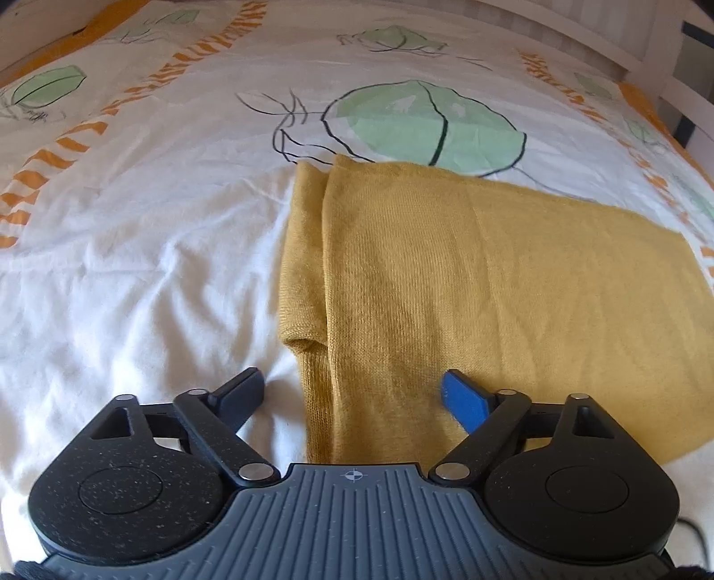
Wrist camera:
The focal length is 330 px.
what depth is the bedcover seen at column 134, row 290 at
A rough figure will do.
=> 6 inches.
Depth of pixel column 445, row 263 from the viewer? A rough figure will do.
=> 7 inches.
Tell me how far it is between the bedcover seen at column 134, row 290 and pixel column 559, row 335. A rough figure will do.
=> 10 inches.
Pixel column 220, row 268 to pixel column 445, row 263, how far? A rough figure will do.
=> 5 inches.
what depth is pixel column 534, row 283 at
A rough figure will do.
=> 7 inches.
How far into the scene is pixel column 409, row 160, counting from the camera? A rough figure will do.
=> 11 inches.
